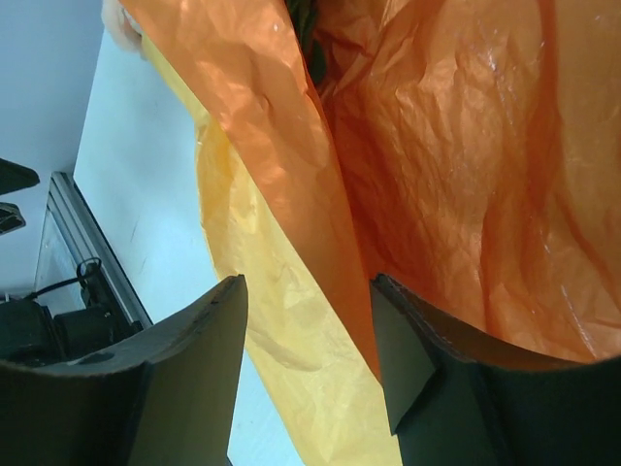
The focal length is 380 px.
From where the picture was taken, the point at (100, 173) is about 52.2cm away.
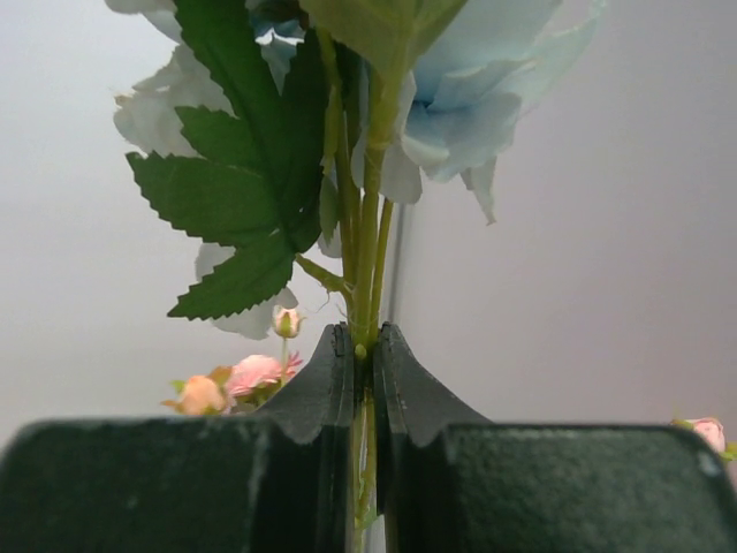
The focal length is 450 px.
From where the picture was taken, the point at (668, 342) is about 45.9cm away.
